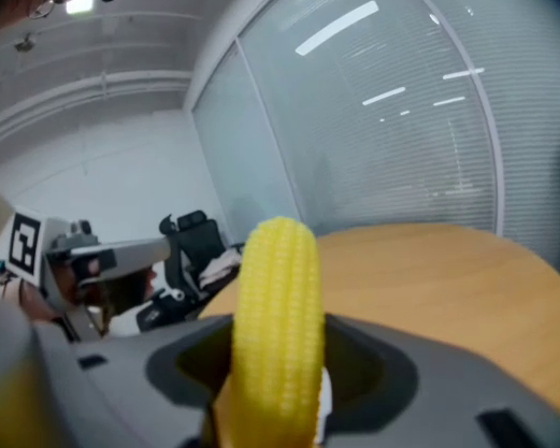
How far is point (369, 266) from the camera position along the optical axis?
1.422ft

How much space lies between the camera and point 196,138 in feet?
6.090

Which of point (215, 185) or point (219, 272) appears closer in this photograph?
point (219, 272)

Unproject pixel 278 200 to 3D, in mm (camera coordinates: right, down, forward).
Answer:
(-8, -182, 1235)

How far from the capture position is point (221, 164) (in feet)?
5.294

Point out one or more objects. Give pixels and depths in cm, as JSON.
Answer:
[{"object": "corn cob", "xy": [277, 343], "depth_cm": 8.0}]

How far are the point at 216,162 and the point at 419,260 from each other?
1882 millimetres

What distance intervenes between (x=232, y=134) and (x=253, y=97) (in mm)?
400

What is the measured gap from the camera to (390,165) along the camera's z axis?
65.2 centimetres

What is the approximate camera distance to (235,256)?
1.663 meters

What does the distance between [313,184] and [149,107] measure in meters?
2.322

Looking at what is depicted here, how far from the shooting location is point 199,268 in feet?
5.572

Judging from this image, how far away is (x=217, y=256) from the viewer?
1.813 m

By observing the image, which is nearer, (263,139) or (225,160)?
(263,139)

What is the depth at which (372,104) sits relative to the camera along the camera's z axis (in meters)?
0.601

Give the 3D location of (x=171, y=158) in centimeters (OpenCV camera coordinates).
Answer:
(-131.1, -82.1, 169.6)

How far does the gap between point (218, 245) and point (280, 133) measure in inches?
55.11

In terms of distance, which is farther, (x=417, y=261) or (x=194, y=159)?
(x=194, y=159)
